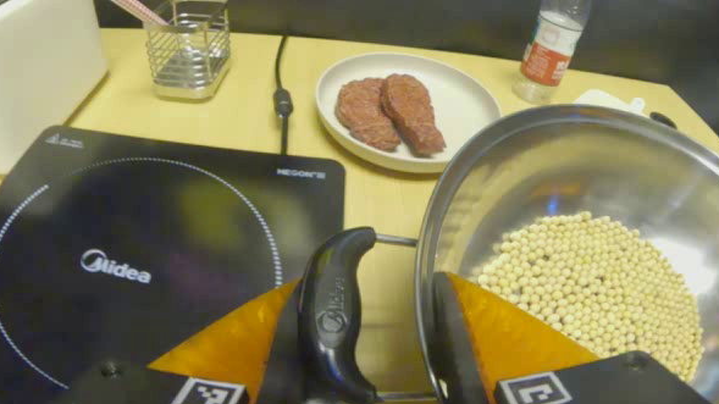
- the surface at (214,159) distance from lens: 297 mm
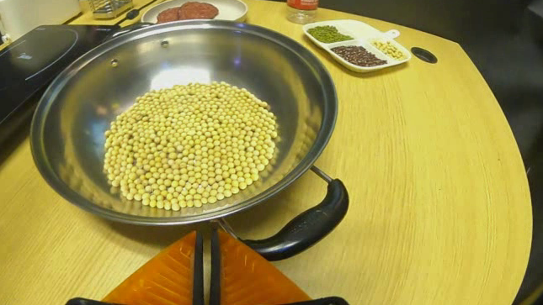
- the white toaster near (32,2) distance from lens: 331 mm
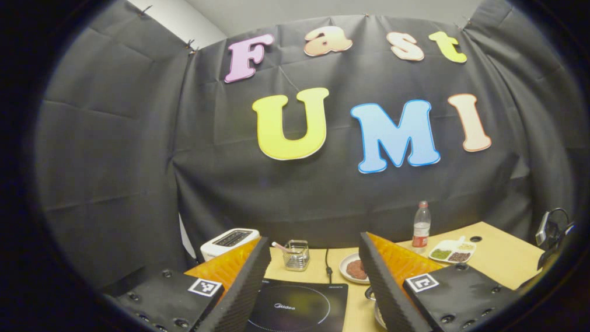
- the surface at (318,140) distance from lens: 774 mm
